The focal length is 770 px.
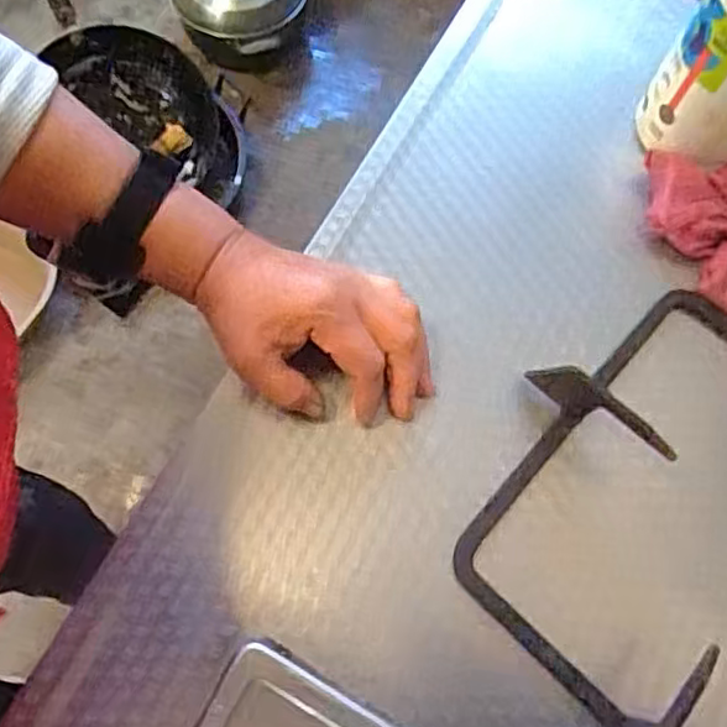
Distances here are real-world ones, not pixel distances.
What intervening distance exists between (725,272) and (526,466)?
162mm

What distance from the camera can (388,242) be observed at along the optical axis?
46.3 cm

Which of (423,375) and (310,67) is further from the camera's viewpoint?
(310,67)

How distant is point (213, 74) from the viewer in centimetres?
131.1

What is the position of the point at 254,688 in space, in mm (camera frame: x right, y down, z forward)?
(-52, 152, 388)

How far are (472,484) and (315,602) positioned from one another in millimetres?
102

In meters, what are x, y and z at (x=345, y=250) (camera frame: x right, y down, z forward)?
(-0.011, -0.069, 0.455)

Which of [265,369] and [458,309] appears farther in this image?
[458,309]

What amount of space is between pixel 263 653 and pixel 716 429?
0.886 feet

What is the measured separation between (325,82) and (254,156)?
8.00 inches

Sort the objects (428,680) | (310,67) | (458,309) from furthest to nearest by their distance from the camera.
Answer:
(310,67)
(458,309)
(428,680)

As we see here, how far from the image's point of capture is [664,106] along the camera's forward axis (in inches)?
17.52

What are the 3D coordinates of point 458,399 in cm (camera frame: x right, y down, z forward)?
(5.3, 1.8, 43.8)

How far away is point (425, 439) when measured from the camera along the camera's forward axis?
43.2cm

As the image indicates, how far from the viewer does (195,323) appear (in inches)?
50.01

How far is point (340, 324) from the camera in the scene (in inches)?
15.45

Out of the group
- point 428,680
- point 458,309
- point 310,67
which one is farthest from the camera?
point 310,67

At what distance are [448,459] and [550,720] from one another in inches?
5.14

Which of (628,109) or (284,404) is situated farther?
(628,109)

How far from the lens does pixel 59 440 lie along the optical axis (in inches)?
47.73

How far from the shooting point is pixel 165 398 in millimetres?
1245

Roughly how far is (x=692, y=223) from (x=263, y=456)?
0.920ft

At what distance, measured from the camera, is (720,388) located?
444 mm
